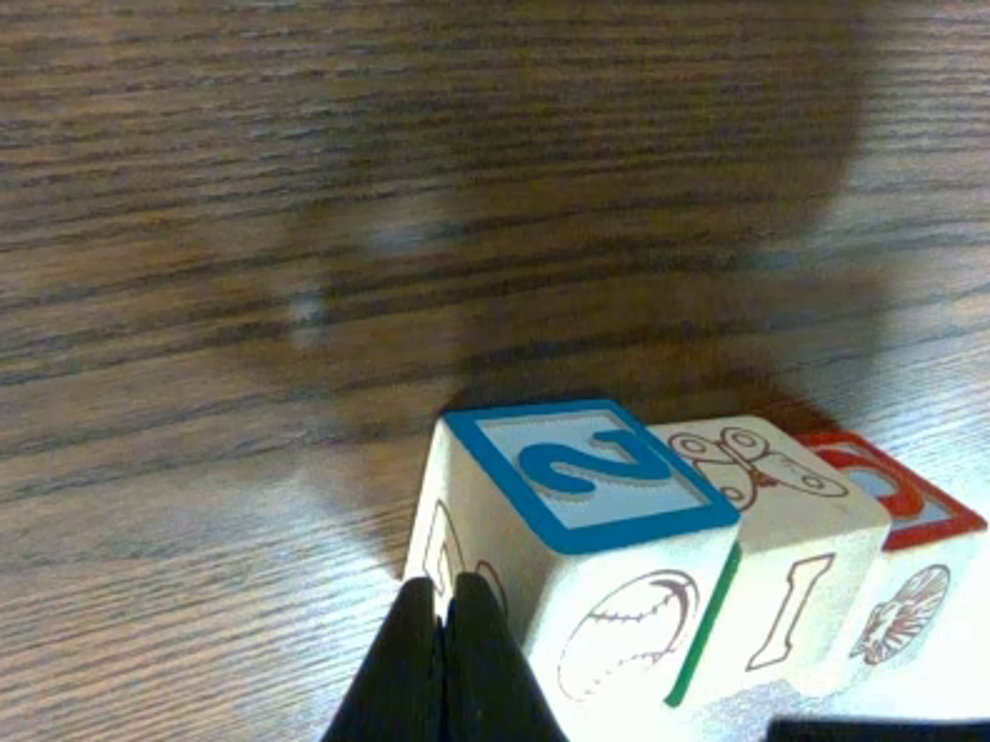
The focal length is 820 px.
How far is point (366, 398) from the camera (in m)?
0.104
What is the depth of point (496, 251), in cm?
10.3
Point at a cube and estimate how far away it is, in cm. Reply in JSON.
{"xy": [563, 505], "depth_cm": 9.5}
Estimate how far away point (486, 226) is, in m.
0.100
